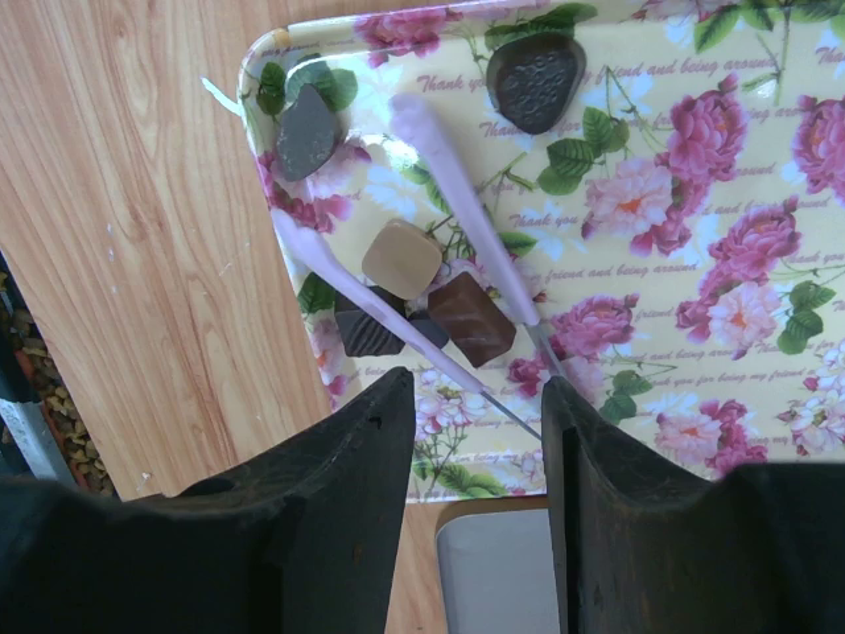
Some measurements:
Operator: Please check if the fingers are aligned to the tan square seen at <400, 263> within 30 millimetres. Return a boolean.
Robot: false
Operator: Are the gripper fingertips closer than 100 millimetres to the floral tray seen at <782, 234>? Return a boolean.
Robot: false
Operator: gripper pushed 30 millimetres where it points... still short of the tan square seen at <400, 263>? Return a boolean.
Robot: true
